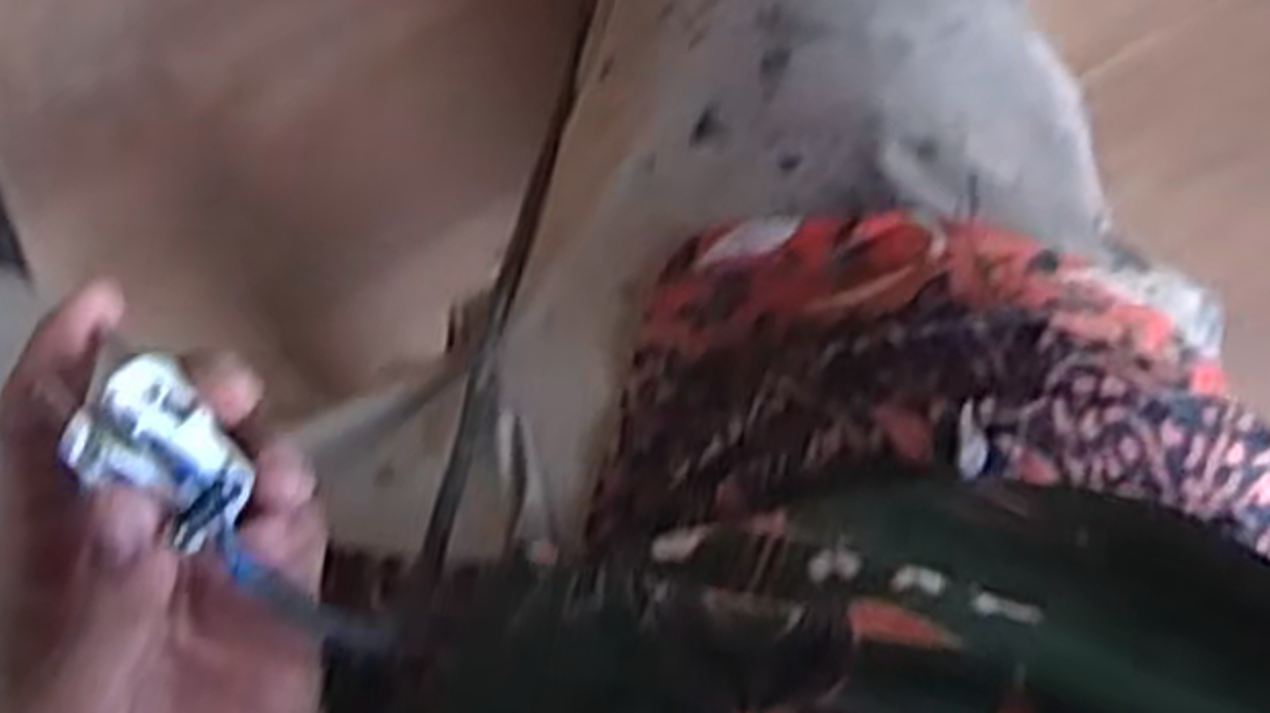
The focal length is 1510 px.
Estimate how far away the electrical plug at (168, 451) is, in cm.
35.1
